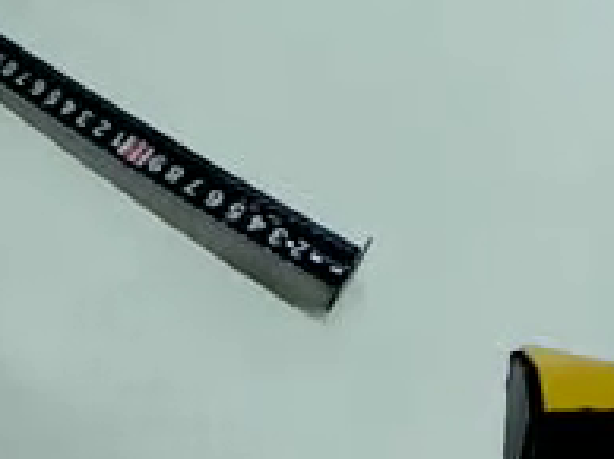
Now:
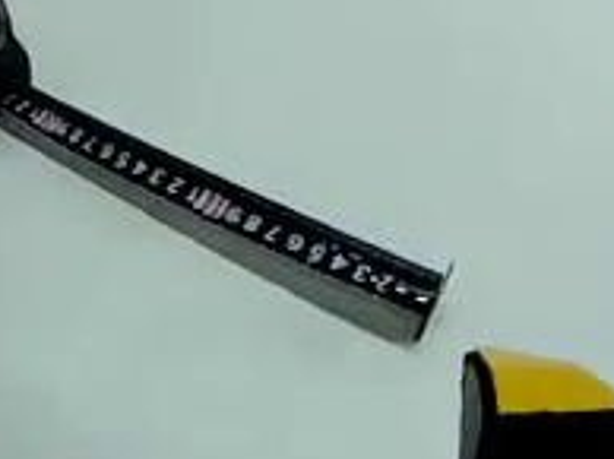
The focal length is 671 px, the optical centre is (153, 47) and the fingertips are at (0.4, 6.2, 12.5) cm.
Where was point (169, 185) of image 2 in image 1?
[95, 127]
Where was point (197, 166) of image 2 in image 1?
[124, 110]
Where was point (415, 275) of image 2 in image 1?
[332, 245]
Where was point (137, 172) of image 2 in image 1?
[66, 112]
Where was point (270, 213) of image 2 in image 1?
[192, 165]
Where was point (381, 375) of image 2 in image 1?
[295, 344]
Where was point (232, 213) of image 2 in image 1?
[155, 162]
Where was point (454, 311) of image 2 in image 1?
[367, 285]
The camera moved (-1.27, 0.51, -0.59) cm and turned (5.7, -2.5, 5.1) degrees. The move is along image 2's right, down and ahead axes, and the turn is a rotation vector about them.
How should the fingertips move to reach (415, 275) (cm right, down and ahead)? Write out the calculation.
In image 1: (332, 245)
Lens distortion: too large to triangulate
Estimated depth ≈ 22.9 cm
Right of the camera ≈ 9.9 cm
Down from the camera ≈ 8.6 cm
Offset = (right, down, depth) - fingertips = (9.9, 8.6, 22.9) - (0.4, 6.2, 12.5) = (9.5, 2.4, 10.4) cm
Between the fingers? no
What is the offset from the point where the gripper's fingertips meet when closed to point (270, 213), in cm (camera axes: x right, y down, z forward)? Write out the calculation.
In image 1: (192, 165)
Lens distortion: too large to triangulate
Estimated depth ≈ 26.6 cm
Right of the camera ≈ 4.8 cm
Down from the camera ≈ 6.8 cm
Offset = (right, down, depth) - fingertips = (4.8, 6.8, 26.6) - (0.4, 6.2, 12.5) = (4.4, 0.6, 14.1) cm
Between the fingers? no
